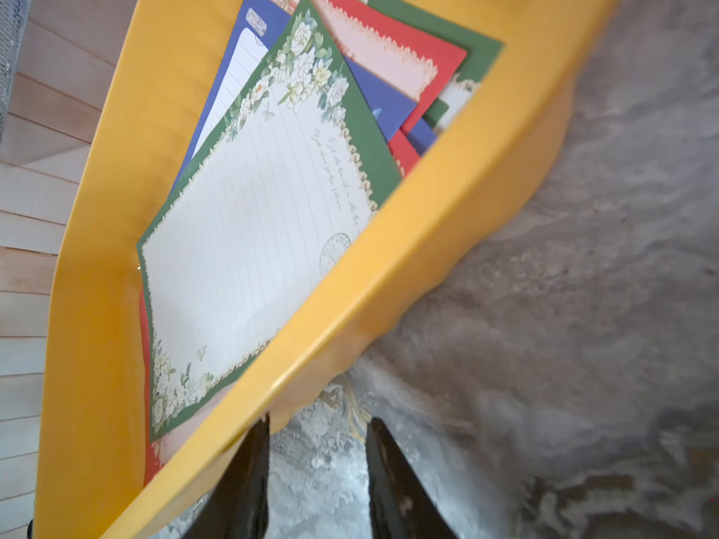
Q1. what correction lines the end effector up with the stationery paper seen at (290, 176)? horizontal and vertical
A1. 17 millimeters left and 56 millimeters up

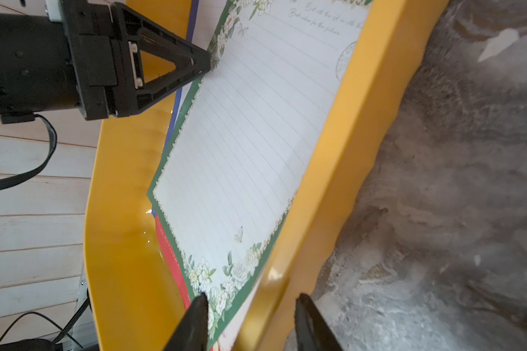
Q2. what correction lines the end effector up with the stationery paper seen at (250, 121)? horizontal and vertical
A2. 3 millimeters left and 33 millimeters up

